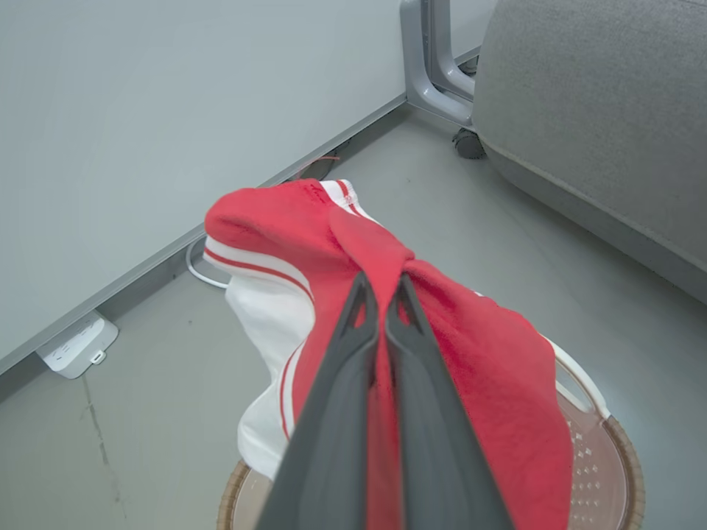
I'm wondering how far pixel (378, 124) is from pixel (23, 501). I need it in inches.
32.7 inches.
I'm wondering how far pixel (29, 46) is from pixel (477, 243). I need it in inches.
22.6 inches.
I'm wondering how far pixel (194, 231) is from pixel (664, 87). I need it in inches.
24.0 inches.
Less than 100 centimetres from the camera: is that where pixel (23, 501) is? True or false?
True.
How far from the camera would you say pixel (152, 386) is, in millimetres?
536 millimetres.
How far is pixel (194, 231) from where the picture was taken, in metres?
0.585 metres.
